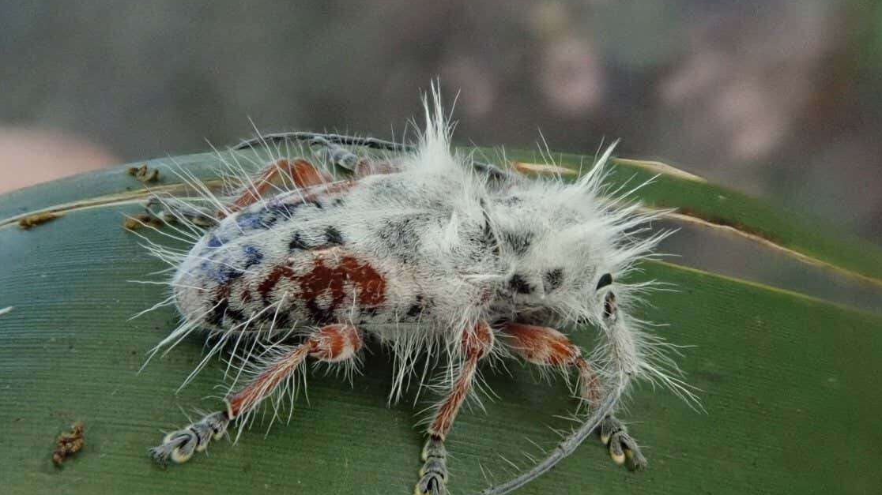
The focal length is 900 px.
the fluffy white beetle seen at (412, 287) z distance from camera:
4.4 centimeters
